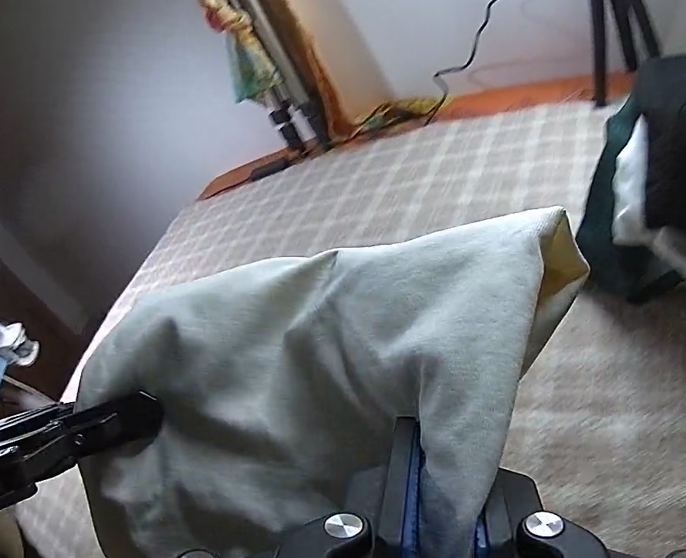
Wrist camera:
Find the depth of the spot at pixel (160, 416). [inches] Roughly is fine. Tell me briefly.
Maybe 7 inches.
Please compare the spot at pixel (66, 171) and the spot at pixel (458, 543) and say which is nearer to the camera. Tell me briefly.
The spot at pixel (458, 543) is closer.
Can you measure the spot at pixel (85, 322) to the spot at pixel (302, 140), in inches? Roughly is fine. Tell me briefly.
~62 inches
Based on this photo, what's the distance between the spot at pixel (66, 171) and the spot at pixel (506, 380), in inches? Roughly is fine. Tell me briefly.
approx 49 inches
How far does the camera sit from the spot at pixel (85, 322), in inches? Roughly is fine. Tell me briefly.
Looks like 70 inches.
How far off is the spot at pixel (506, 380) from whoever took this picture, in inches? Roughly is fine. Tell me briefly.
Roughly 5 inches from the viewpoint.
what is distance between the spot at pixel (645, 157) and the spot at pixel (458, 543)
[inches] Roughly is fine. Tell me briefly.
The distance is about 9 inches.
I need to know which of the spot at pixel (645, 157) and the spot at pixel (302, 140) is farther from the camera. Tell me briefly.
I think the spot at pixel (302, 140).
